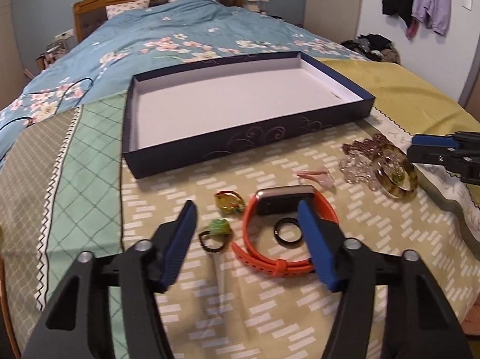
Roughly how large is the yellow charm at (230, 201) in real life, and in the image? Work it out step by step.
Real size ≈ 2.2 cm
Edges: (215, 203), (244, 200)
Apparent size = √((244 − 215)² + (203 − 200)²) = 29 px
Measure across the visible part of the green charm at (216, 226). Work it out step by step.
Real size ≈ 1.5 cm
Edges: (208, 227), (230, 226)
Apparent size = √((230 − 208)² + (227 − 226)²) = 22 px
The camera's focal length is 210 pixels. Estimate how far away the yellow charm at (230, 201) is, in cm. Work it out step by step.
Distance from the camera = focal length × real size ÷ apparent size = 210 × 2.2 ÷ 29 = 15.9 cm
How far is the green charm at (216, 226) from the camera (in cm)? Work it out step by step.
Distance from the camera = focal length × real size ÷ apparent size = 210 × 1.5 ÷ 22 = 14.3 cm
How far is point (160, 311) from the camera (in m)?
0.095
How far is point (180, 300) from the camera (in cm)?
10.3
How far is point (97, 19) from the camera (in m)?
1.419
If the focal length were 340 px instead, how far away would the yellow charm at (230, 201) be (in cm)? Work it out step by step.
Distance from the camera = focal length × real size ÷ apparent size = 340 × 2.2 ÷ 29 = 25.8 cm
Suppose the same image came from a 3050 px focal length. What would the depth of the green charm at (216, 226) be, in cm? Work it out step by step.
Distance from the camera = focal length × real size ÷ apparent size = 3050 × 1.5 ÷ 22 = 208.0 cm
